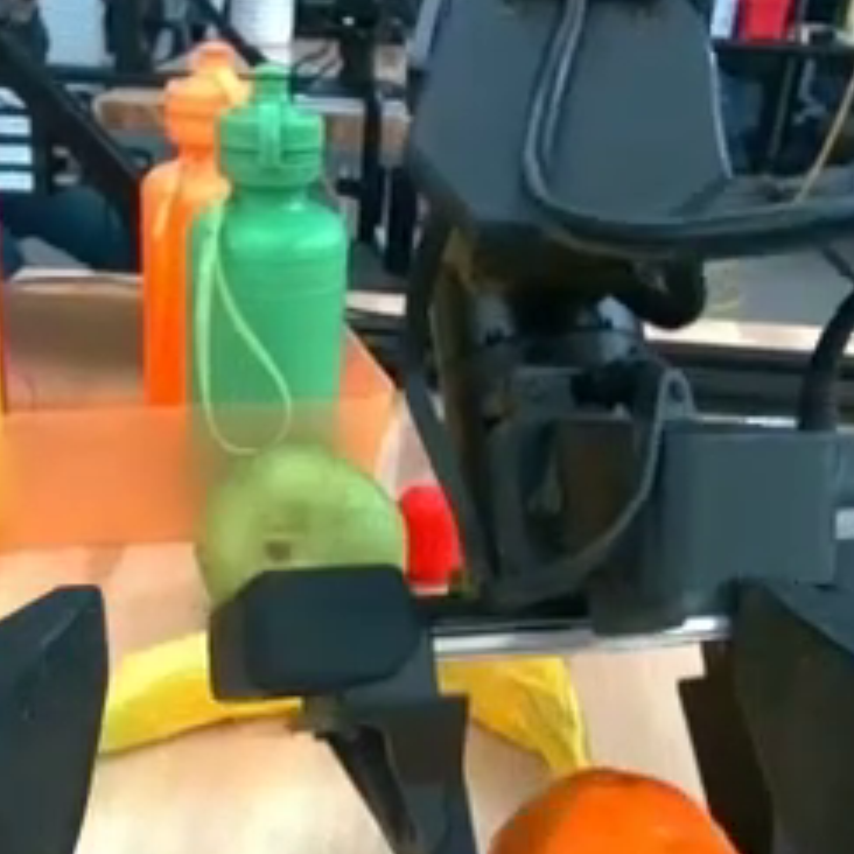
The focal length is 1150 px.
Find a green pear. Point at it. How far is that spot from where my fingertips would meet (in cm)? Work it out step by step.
Where the fingertips would meet: at (453, 641), depth ≈ 10.9 cm
Green pear: at (302, 512), depth ≈ 41.9 cm
Forward = object depth - fingertip depth = 41.9 - 10.9 = 31.0 cm
Right of the fingertips ≈ -2.5 cm
Down from the fingertips ≈ 0.6 cm
Total distance = sqrt(forward^2 + right^2 + down^2) = sqrt(31.0^2 + (-2.5)^2 + 0.6^2) = 31.1 cm
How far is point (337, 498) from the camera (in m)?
0.423
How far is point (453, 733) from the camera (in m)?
0.258
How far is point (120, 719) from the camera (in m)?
0.373
